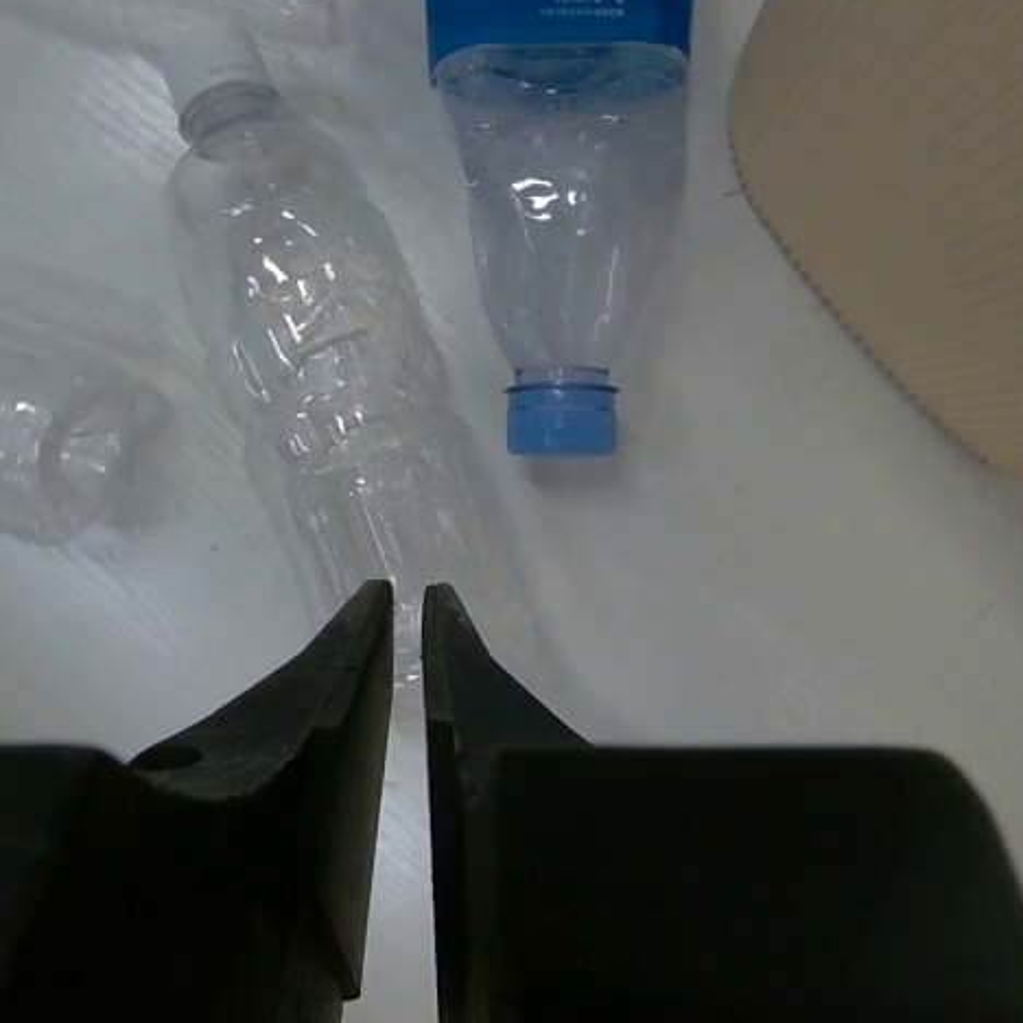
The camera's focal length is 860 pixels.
The plain bottle near <313, 326> is how far from the camera?
Answer: 25.5 cm
How far is the blue cap near <562, 418> to the plain bottle near <313, 326>?
Answer: 7.8 cm
Please report the distance between the lens and the blue cap near <562, 418>.
Answer: 24.5 cm
What's the physical length of the blue cap near <562, 418>?
Answer: 3.0 cm
Any idea how wide the blue cap near <562, 418> is?
Answer: 2.0 cm
